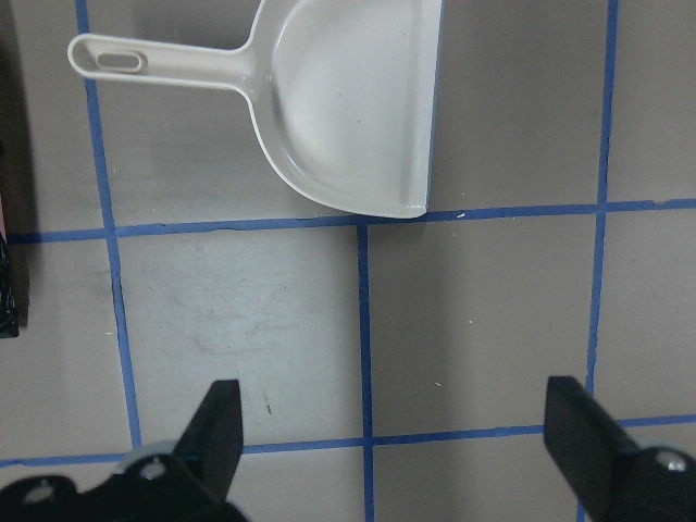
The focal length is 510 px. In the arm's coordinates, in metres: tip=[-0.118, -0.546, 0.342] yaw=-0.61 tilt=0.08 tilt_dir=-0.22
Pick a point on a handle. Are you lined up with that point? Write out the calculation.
Handle: at (100, 57)
Going straight down, the gripper lands at: (350, 238)
Offset right in the image ≈ -0.186 m
Offset up in the image ≈ 0.152 m
Image right, in the arm's axes = (cos(yaw), sin(yaw)) = (cos(-0.61), sin(-0.61)) = (0.820, -0.573)
Image up, in the arm's axes = (-sin(yaw), cos(yaw)) = (0.573, 0.820)
Move = offset right · image right + offset up · image up = -0.186 · (0.820, -0.573) + 0.152 · (0.573, 0.820) = (-0.065, 0.231) m
Goal = tip + move = (-0.118, -0.546) + (-0.065, 0.231) = (-0.183, -0.315) m
Distance to move = √((-0.065)² + 0.231²) = 0.240 m
Lined up (within 0.02 m)? 0.240 ≥ 0.02, so no
